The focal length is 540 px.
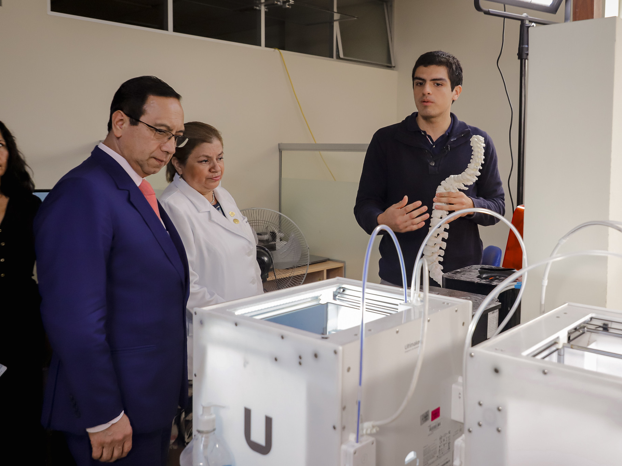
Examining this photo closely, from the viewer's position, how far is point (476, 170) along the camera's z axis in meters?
1.70

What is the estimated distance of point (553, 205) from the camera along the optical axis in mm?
1206

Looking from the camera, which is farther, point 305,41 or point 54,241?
point 305,41

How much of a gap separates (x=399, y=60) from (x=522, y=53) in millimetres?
2807

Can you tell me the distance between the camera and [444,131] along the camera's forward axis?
178cm

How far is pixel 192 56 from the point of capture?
10.9 feet

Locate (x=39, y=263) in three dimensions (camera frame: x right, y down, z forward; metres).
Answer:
(-0.52, 0.06, 1.02)

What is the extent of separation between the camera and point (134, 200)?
1122 millimetres

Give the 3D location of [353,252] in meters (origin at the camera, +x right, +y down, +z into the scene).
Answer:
(0.25, 0.12, 3.20)

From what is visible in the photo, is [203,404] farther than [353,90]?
No

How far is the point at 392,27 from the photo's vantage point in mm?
4708

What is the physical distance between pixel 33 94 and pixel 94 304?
6.97 ft

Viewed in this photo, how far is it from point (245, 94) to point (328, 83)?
80 centimetres

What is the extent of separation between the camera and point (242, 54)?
11.8ft

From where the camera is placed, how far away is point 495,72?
411 centimetres

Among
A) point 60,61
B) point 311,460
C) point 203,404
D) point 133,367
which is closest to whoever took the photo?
point 311,460

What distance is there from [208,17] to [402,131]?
2220mm

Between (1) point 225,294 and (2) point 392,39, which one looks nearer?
(1) point 225,294

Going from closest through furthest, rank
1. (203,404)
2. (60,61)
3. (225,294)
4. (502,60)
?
1. (203,404)
2. (225,294)
3. (60,61)
4. (502,60)

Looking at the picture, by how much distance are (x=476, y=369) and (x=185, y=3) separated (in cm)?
326

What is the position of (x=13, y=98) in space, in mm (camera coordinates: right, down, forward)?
(-1458, -657, 2634)

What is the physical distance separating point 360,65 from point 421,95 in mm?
2840

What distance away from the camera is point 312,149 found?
11.3 feet
